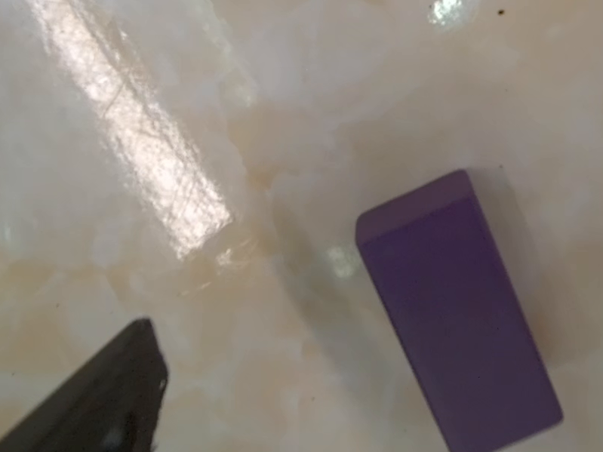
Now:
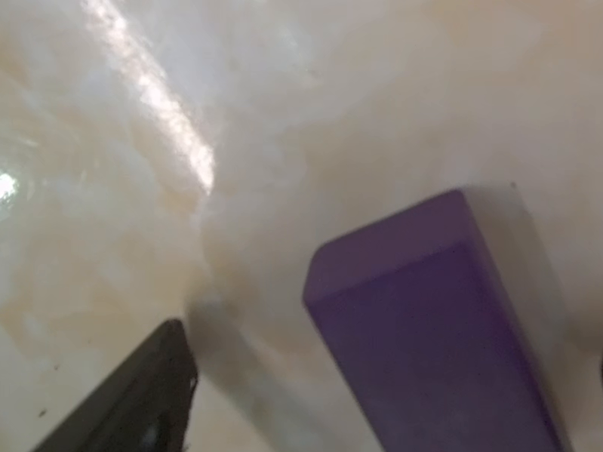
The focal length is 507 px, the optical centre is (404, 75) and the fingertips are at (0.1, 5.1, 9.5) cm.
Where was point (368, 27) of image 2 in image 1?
[401, 53]
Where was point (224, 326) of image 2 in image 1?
[285, 280]
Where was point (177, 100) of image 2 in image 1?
[263, 104]
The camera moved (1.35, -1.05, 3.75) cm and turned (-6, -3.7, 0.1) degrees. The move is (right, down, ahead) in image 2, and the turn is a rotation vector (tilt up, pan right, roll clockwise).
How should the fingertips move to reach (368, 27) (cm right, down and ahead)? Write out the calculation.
In image 1: (401, 53)
Lens distortion: small
Without the rotation = (401, 53) rotated by (6, 3.7, -0.1) degrees = (434, -1)
Shift in x = 434 - 368 = 66 px
Pixels from centre = 434 - 404 = 30 px
Depth = (focal length * move right - pixels from centre * move ahead) / shift = (507 * 1.35 - 30 * 3.75) / 66 = (684.45 - 112.5) / 66 = 571.95 / 66 = 8.7 cm
Right of the camera = (x - centre x) * depth / focal length = (368 - 404) * 8.7 / 507 = -0.6 cm
Down from the camera = (y - centre y) * depth / focal length = (27 - 75) * 8.7 / 507 = -0.8 cm
Offset = (right, down, depth) - fingertips = (-0.6, -0.8, 8.7) - (0.1, 5.1, 9.5) = (-0.7, -5.9, -0.8) cm
Between the fingers? no
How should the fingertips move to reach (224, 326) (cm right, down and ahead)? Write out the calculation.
In image 1: (285, 280)
Lens distortion: small
Without the rotation = (285, 280) rotated by (6, 3.7, -0.1) degrees = (323, 219)
Shift in y = 219 - 326 = -107 px
Pixels from centre = 219 - 75 = 144 px
Depth = (focal length * move down - pixels from centre * move ahead) / shift = (507 * (-1.05) - 144 * 3.75) / (-107) = (-532.35 - 540) / (-107) = -1072.35 / (-107) = 10.0 cm
Right of the camera: about -3.5 cm
Down from the camera: about 4.6 cm
Offset = (right, down, depth) - fingertips = (-3.5, 4.6, 10.0) - (0.1, 5.1, 9.5) = (-3.6, -0.5, 0.5) cm
Between the fingers? maybe
